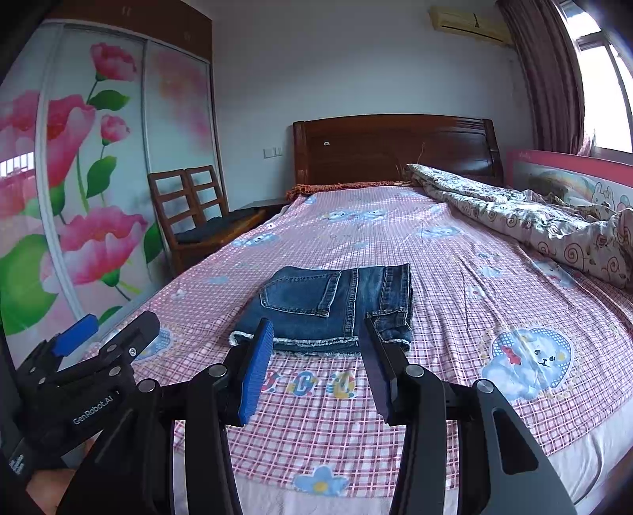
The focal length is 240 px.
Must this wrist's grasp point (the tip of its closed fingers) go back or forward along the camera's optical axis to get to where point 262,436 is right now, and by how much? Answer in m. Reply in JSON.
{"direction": "forward", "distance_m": 0.078}

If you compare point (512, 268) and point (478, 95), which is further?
point (478, 95)

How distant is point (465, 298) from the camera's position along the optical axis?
0.392 metres

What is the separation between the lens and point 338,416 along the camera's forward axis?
0.741 ft

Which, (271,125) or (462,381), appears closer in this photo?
(462,381)

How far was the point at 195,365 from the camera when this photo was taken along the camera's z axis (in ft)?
1.011

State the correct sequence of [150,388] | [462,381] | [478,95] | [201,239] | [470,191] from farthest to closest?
[478,95], [201,239], [470,191], [462,381], [150,388]

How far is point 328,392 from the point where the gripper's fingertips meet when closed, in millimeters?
170

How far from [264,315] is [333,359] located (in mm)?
122

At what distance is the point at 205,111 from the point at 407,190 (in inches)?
74.89

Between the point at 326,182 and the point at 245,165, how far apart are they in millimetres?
808

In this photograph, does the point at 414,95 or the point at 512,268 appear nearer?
the point at 512,268

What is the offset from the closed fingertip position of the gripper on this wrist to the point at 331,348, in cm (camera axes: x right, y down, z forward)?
(1.8, 7.4, 18.3)

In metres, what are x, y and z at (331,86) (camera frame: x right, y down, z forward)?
(0.121, -1.527, 1.680)

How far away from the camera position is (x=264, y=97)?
1.792 m

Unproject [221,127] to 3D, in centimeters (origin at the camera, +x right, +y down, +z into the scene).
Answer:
(-91.5, -132.7, 195.1)

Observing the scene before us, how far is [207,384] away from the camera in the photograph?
0.068 metres

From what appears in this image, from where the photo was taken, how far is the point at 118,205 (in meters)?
1.069

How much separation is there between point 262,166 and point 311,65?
1064 millimetres

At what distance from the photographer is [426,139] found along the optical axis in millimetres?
1662

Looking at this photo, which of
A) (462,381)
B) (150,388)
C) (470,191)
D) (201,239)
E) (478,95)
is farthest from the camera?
(478,95)

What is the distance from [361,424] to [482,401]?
199mm

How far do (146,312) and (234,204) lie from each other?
7.585 feet

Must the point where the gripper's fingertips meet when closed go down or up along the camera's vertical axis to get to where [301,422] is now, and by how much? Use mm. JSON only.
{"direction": "down", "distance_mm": 130}

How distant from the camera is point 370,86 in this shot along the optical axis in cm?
162.5

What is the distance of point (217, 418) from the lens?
56 mm

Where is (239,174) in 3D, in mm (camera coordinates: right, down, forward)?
(-732, -856, 2120)
